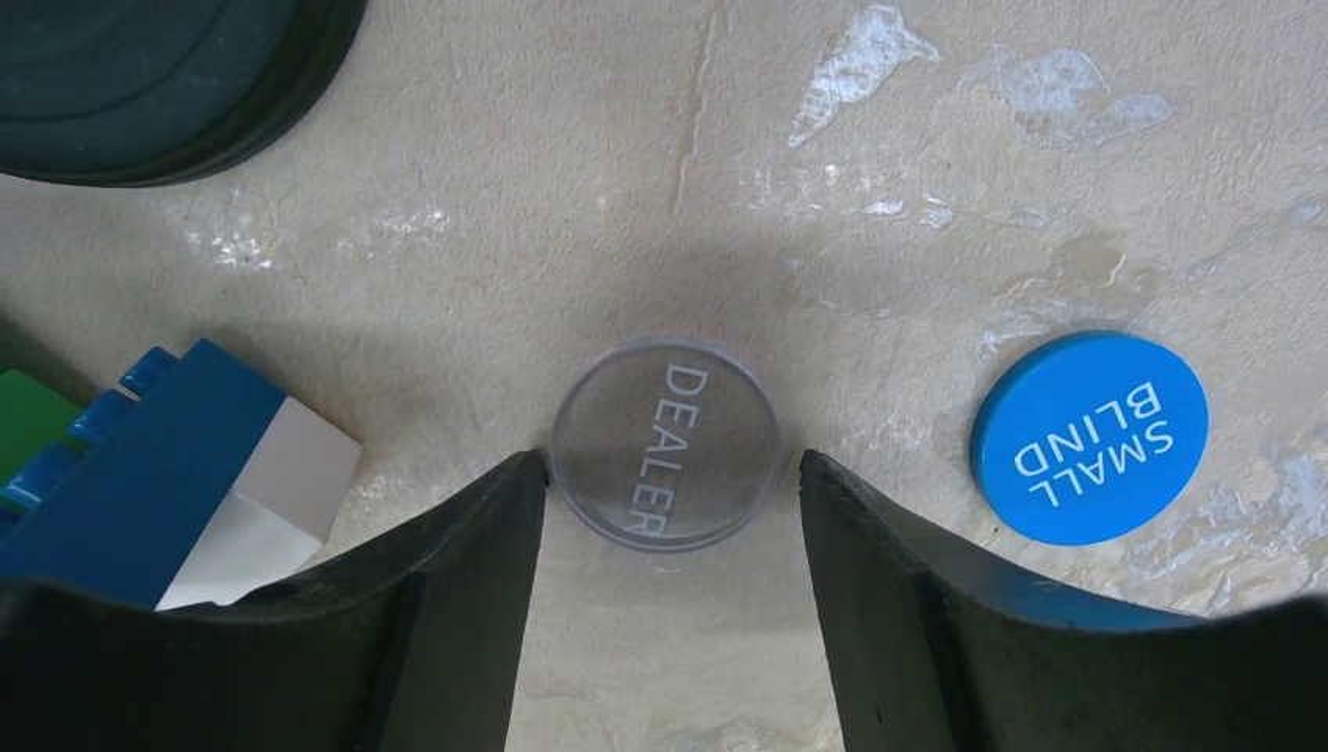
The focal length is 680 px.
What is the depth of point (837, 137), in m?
0.131
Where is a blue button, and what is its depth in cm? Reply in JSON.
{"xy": [1090, 426], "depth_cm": 14.6}
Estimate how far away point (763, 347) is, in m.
0.144
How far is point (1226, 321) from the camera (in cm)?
14.4
